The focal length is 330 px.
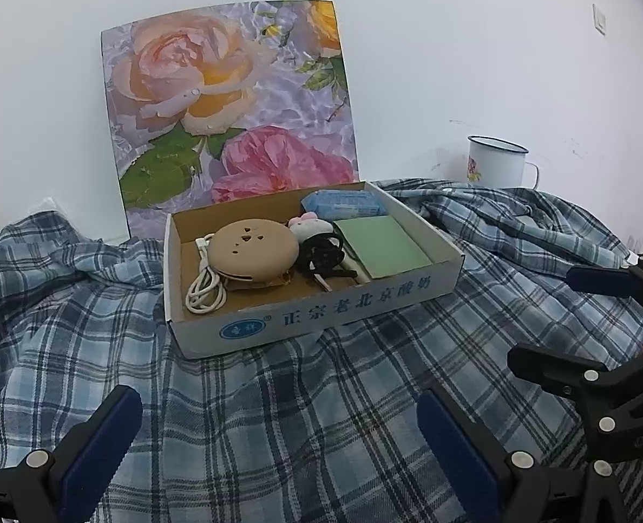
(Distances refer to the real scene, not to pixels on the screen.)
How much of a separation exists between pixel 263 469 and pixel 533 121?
0.81 metres

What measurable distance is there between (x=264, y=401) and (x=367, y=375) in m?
0.07

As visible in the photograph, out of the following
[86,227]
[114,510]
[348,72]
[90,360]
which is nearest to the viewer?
[114,510]

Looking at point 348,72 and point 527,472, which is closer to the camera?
point 527,472

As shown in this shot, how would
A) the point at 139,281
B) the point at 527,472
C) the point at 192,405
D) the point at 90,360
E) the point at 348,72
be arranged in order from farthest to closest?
the point at 348,72 → the point at 139,281 → the point at 90,360 → the point at 192,405 → the point at 527,472

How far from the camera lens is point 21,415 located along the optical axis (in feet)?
0.47

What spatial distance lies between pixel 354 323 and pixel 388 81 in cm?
39.1

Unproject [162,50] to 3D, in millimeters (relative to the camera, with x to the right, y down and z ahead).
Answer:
(-175, -254, 301)

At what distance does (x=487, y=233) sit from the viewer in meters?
0.35

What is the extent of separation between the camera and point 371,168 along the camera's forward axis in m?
0.51

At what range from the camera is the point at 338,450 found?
0.16m

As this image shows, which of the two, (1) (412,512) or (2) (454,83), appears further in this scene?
(2) (454,83)

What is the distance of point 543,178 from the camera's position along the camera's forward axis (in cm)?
68.3

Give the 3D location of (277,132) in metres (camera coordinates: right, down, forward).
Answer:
(-0.049, -0.153, 0.372)

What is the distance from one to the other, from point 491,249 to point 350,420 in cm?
25.4

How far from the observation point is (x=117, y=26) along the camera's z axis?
272mm

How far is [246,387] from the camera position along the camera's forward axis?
0.607ft

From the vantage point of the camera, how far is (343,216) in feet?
1.15

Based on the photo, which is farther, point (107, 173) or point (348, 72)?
point (348, 72)

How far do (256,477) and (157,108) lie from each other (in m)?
0.37

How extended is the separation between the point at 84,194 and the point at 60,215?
0.06 m

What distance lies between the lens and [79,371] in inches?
7.49

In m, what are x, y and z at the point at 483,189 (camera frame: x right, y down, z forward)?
(0.236, -0.106, 0.435)
